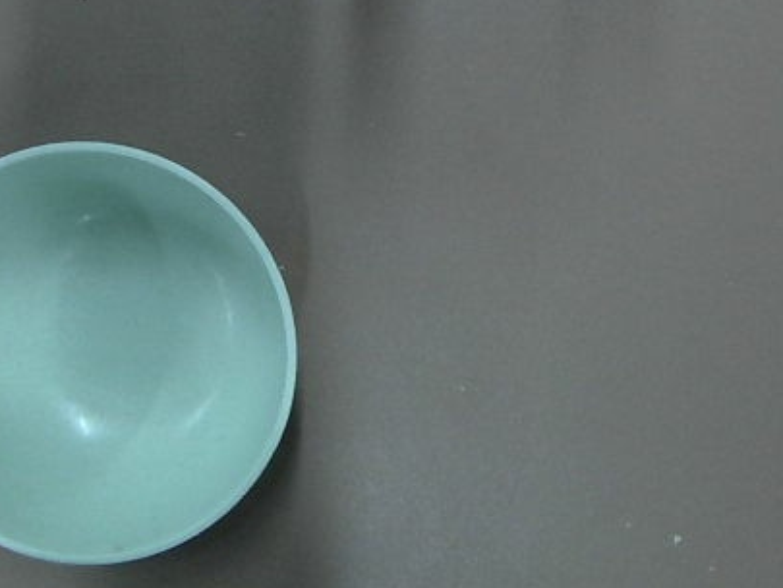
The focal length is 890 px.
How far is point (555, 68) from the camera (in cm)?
33.5
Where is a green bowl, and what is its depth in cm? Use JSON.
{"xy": [86, 325], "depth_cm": 33.9}
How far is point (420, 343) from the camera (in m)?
0.341
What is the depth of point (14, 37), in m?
0.336
